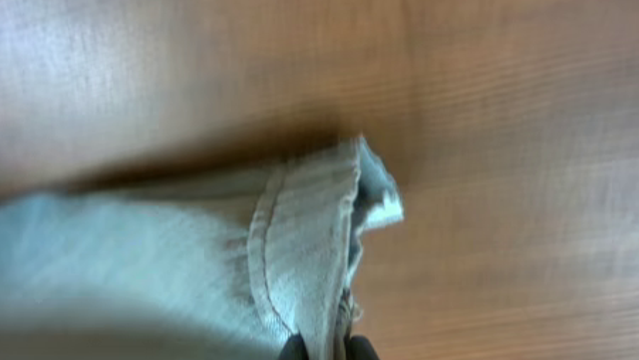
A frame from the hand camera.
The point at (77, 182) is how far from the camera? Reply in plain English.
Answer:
Around 0.264 m.
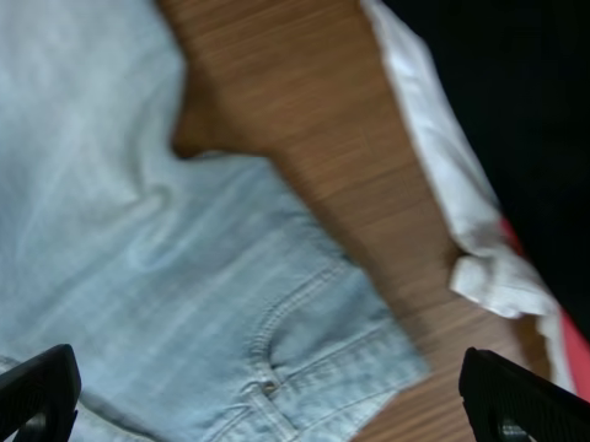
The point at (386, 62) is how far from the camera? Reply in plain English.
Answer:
Around 0.291 m.
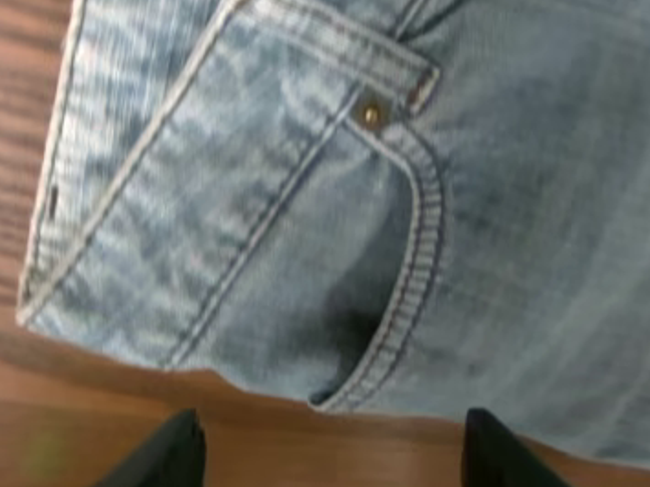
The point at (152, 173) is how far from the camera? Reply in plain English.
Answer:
Around 0.158 m.
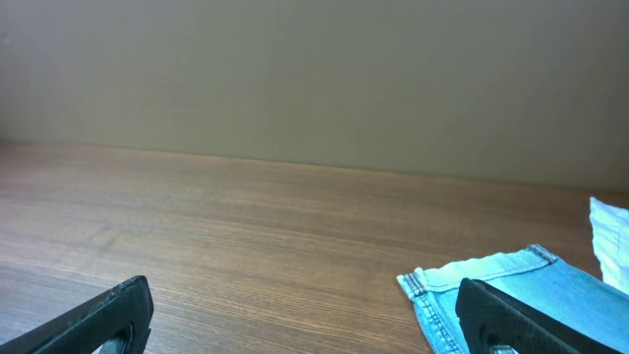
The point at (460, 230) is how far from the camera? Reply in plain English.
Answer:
Around 0.445 m.
